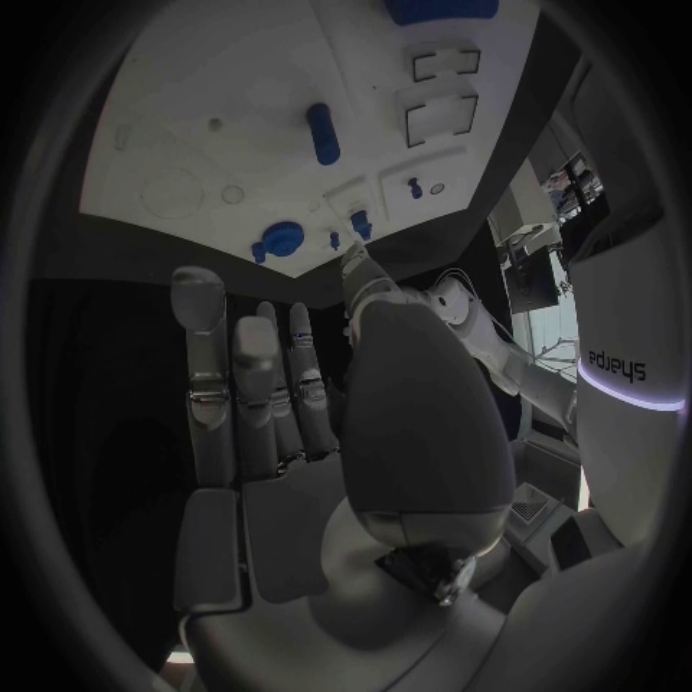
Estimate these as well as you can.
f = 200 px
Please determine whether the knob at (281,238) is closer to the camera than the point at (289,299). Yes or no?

Yes.

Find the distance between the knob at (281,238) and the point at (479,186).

32.1 centimeters.

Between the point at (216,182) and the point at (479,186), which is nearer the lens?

The point at (216,182).

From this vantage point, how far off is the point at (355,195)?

21.5 centimeters.

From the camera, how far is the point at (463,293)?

41.6 centimeters.

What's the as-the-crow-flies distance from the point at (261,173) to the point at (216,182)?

4.4 centimeters.

